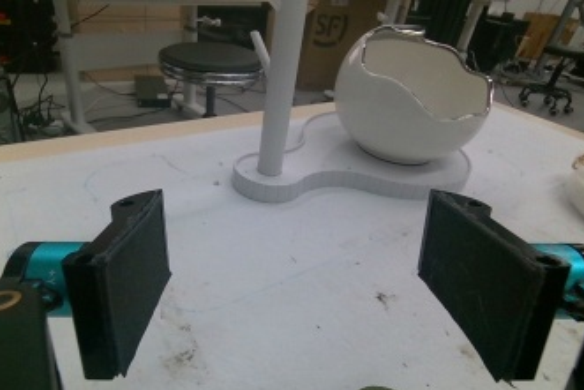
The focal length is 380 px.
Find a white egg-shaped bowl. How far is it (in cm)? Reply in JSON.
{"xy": [413, 99], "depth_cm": 29.5}
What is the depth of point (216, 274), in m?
0.229
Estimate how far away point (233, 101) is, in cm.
221.9
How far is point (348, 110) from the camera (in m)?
0.337
